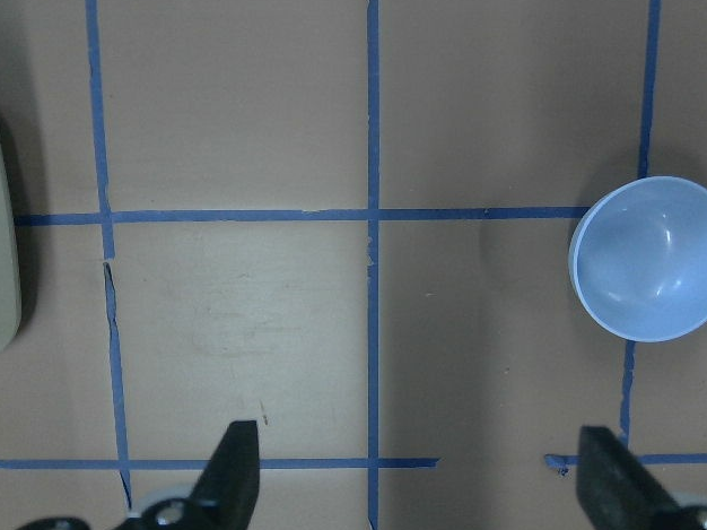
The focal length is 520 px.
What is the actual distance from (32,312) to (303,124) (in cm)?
30.6

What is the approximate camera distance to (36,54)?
45.5cm

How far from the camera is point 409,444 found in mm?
504

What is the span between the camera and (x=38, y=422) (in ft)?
1.659

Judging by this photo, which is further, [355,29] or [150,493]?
[150,493]

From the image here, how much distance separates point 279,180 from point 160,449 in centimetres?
28.4

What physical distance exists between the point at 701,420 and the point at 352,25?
490mm

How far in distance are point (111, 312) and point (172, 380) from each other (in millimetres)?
85

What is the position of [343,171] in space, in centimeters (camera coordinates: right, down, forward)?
(-0.9, -8.3, 46.6)

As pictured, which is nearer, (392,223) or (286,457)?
(392,223)

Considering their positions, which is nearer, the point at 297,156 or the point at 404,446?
the point at 297,156

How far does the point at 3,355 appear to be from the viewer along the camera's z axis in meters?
0.496

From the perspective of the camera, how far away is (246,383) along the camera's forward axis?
497 millimetres

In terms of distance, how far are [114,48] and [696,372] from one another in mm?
606

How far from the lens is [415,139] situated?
1.513ft

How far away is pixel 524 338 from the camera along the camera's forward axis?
0.487m

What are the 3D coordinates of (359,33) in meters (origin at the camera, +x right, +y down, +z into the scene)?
(0.005, -0.198, 0.449)

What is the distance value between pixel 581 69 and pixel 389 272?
243 millimetres

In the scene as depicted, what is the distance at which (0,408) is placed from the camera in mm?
504

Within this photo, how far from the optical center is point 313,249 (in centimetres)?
47.6

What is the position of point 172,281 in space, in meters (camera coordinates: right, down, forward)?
(-0.167, 0.016, 0.483)
